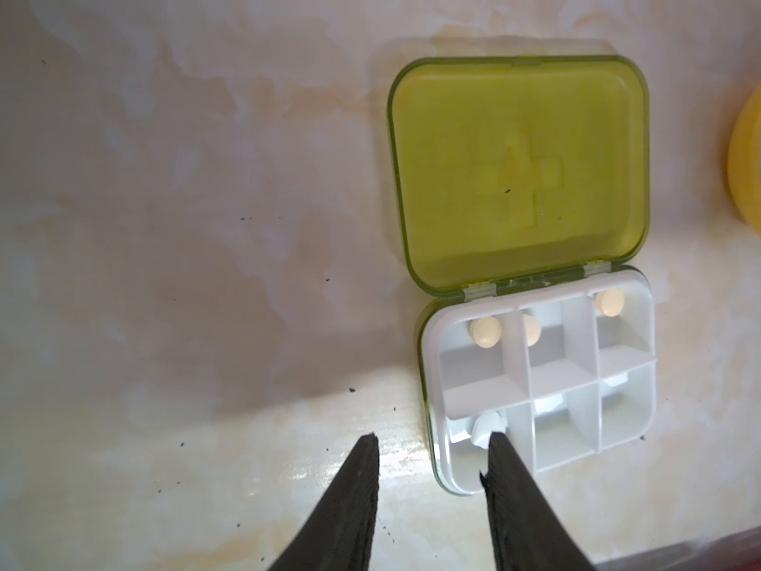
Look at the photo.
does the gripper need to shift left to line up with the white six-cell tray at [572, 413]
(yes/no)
No.

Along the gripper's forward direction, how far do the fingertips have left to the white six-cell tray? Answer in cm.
3.1cm.

